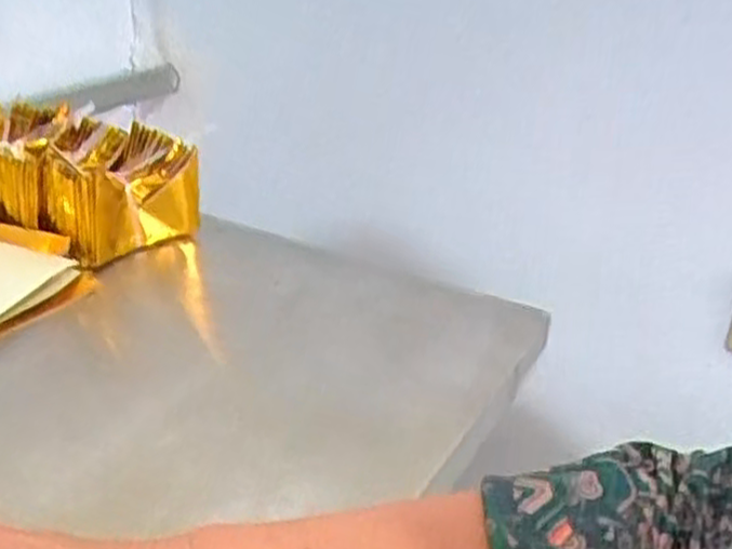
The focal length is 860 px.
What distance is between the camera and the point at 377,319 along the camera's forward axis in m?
0.595

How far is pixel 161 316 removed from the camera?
61.5cm

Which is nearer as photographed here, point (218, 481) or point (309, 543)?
point (309, 543)

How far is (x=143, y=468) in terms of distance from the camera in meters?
0.452

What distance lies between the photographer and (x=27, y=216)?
634 mm

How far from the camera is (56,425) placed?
0.465 m

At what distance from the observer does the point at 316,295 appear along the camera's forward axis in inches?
24.07

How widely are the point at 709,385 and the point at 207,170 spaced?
0.589 meters

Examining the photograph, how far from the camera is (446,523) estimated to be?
0.348m

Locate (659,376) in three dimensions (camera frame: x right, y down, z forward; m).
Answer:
(0.281, 0.099, 0.847)

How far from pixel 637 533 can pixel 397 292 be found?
1.022ft

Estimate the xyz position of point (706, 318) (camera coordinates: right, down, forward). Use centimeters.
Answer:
(30.2, 3.9, 78.5)

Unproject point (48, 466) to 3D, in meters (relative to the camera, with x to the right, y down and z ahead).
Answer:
(-0.168, 0.102, 0.444)

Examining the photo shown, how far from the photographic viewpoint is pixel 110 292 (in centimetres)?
60.8

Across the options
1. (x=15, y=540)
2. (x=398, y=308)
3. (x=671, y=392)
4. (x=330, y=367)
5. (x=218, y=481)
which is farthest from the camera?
(x=671, y=392)

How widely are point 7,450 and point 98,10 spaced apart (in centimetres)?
65.9

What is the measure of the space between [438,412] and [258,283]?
0.602 ft

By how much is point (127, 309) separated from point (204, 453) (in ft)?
0.574

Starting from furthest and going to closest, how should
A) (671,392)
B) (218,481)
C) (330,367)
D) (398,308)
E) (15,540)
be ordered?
(671,392) → (398,308) → (330,367) → (218,481) → (15,540)

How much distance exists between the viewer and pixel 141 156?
65.9 centimetres

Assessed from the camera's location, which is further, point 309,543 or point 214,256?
point 214,256

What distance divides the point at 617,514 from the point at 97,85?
0.874 meters
